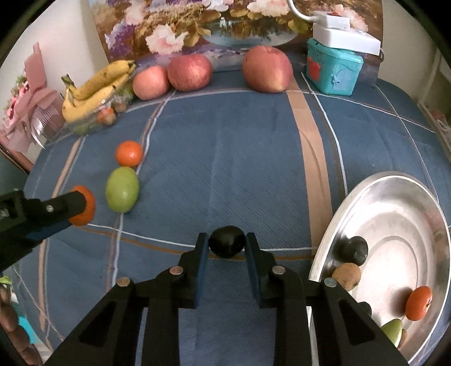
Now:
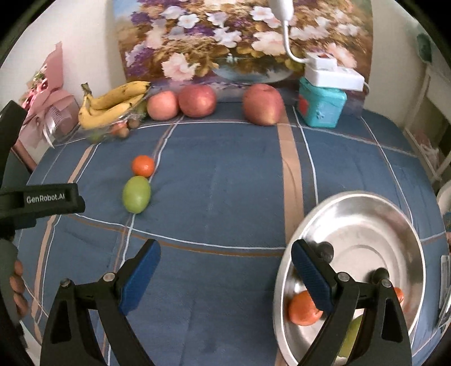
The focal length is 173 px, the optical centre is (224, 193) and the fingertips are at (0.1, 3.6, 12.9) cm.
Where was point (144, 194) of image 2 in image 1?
[130, 189]
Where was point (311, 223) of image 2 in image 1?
[347, 213]
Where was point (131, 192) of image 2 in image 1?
[115, 188]
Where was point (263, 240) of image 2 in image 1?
[282, 237]
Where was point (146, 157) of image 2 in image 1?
[132, 143]
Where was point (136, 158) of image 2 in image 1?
[121, 145]
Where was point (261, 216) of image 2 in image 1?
[278, 206]
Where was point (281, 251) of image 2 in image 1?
[307, 252]
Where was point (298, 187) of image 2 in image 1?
[322, 165]
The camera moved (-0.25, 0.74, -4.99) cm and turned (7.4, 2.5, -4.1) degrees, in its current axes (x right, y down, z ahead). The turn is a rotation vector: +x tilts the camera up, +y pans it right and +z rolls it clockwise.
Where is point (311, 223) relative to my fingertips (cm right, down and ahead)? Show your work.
Same point in image 1: (347, 213)
Lens distortion: too large to triangulate
Estimated depth ≈ 15.8 cm
Right of the camera ≈ 8.7 cm
Down from the camera ≈ 3.1 cm
From the fingertips = (right, down, depth) - fingertips = (8.7, 3.1, 15.8) - (0.1, 3.6, 12.9) = (8.6, -0.5, 2.9) cm
Between the fingers? no
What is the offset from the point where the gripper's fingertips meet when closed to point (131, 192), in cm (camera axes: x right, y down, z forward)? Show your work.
Same point in image 1: (115, 188)
Lens distortion: too large to triangulate
Estimated depth ≈ 19.7 cm
Right of the camera ≈ -11.9 cm
Down from the camera ≈ 0.0 cm
From the fingertips = (right, down, depth) - fingertips = (-11.9, 0.0, 19.7) - (0.1, 3.6, 12.9) = (-12.0, -3.6, 6.8) cm
Between the fingers? no
